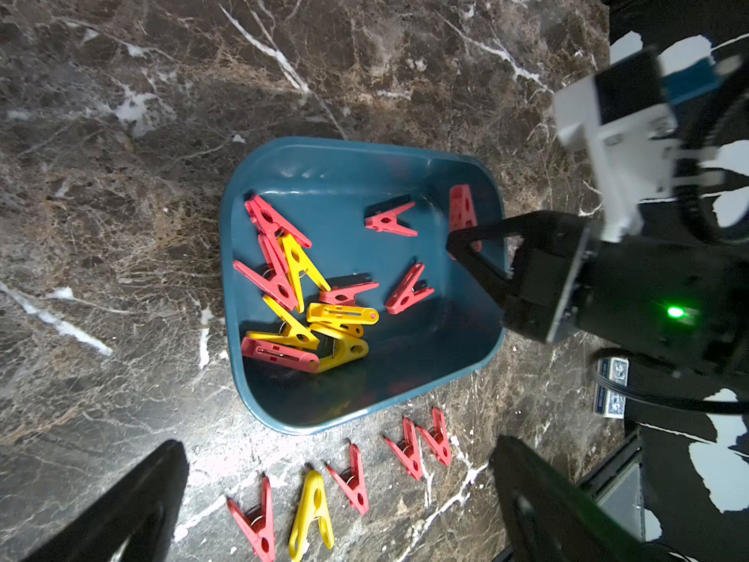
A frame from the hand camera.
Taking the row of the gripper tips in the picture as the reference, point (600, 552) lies below it.
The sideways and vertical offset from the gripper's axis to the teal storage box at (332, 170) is 0.3 centimetres to the left and 4.6 centimetres up.
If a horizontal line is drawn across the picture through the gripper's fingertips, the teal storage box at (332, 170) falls above it.
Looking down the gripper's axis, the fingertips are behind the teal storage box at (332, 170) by 17.7 centimetres.
